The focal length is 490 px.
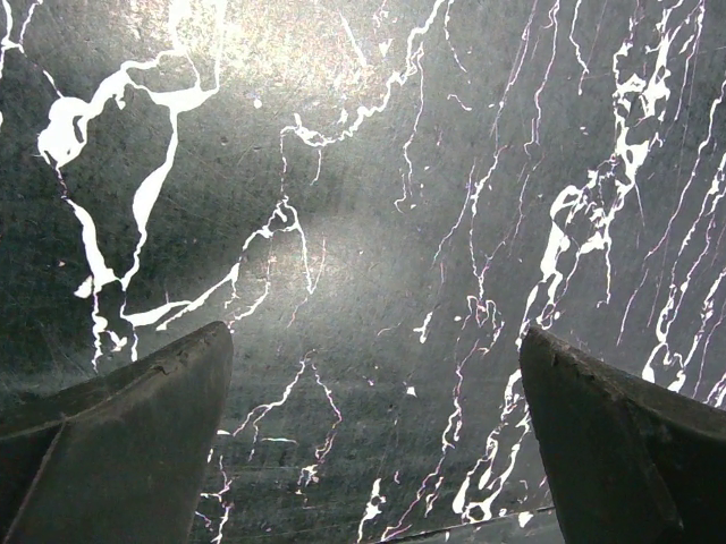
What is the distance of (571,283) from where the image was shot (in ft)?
0.89

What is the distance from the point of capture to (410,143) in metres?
0.20

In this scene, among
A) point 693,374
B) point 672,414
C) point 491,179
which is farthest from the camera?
point 693,374

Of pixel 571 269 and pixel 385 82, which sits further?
pixel 571 269

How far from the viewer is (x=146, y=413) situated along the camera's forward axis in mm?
97

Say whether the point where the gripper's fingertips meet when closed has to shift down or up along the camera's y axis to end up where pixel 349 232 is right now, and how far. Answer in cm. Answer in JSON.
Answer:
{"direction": "up", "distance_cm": 3.5}

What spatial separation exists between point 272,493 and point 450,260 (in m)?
0.14

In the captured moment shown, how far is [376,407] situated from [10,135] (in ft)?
0.58

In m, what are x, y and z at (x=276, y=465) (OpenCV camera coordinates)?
(-0.039, 0.087, 0.222)

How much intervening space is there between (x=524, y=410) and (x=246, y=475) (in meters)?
0.17

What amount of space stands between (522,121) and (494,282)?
0.08 meters

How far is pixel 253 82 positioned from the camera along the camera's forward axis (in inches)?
6.46

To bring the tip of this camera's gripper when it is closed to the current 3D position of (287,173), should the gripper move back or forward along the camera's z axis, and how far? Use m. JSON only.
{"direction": "forward", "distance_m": 0.030}

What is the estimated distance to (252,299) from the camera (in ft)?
0.62

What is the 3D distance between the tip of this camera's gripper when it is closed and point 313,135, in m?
0.08

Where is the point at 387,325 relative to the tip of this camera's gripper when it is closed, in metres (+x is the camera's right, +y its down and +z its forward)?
(0.008, 0.005, 0.074)

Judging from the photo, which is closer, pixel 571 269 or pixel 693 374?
pixel 571 269

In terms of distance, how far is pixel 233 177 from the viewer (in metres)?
0.17

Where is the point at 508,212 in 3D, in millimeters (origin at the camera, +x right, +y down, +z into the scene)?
(70, -29, 233)

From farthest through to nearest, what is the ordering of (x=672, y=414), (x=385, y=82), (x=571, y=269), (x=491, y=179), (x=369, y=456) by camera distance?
1. (x=571, y=269)
2. (x=369, y=456)
3. (x=491, y=179)
4. (x=385, y=82)
5. (x=672, y=414)

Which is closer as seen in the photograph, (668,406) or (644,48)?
(668,406)

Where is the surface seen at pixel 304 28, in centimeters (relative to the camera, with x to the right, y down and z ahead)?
(-1.9, -8.2, 16.6)

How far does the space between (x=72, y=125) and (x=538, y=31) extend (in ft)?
0.59

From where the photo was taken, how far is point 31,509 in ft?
0.22

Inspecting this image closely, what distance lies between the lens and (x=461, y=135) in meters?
0.21

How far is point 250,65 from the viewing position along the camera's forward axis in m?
0.16

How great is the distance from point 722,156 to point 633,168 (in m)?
0.09
